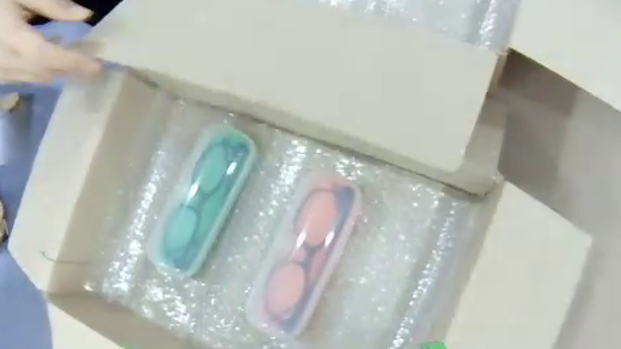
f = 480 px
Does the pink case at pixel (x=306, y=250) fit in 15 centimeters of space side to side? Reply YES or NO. YES
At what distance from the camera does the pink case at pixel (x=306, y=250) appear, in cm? 46.5
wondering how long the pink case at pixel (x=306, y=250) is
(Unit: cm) 16.8
